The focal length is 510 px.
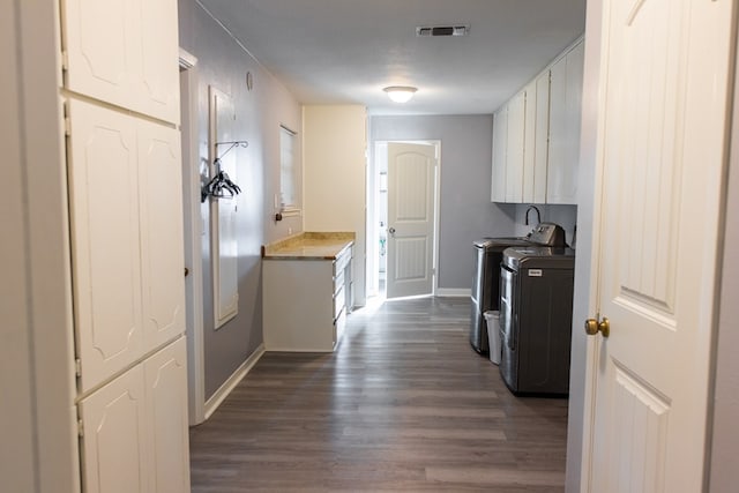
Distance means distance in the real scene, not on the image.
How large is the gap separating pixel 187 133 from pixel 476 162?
4.63 metres

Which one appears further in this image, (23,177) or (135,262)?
(135,262)

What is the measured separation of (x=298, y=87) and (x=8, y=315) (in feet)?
13.5

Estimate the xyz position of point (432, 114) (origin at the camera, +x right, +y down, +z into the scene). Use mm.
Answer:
(825, -1726, 6711)

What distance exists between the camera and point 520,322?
3.44 metres

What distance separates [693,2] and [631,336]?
0.82 m

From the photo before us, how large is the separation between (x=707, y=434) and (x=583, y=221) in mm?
922

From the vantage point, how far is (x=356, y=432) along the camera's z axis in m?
2.93

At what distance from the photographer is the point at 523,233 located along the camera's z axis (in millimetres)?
5934

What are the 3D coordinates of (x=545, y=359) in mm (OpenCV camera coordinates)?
(1183, 761, 3439)

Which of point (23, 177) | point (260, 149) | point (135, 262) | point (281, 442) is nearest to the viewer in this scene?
point (23, 177)

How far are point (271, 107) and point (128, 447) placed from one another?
360 centimetres

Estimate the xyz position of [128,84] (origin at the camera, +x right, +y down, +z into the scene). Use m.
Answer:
(-0.69, -0.46, 1.46)

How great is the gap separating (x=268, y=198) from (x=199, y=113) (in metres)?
1.61

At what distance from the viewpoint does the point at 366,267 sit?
6461mm

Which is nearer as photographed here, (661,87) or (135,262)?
(661,87)

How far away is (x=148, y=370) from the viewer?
1.60 metres

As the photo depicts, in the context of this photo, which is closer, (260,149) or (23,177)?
(23,177)

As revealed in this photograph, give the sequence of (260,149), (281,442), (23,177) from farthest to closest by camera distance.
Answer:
(260,149)
(281,442)
(23,177)

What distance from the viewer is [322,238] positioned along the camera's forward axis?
6055 mm

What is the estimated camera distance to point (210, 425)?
3008 mm

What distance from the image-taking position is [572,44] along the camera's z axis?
11.5 feet

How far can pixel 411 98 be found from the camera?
5.54m
